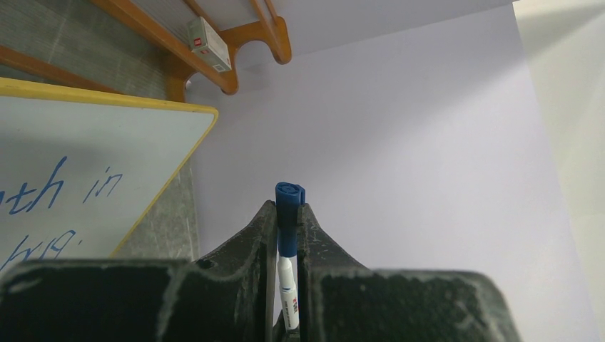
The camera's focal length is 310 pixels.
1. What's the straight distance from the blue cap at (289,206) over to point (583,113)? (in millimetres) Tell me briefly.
Straight line: 943 mm.
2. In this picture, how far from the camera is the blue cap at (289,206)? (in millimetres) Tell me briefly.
136 mm, roughly.
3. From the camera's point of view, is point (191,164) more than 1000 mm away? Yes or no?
no
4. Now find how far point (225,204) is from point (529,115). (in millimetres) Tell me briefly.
It comes to 777 mm.
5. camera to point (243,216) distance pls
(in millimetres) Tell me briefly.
The depth is 786 mm.
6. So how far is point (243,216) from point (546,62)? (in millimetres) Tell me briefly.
About 870 mm.
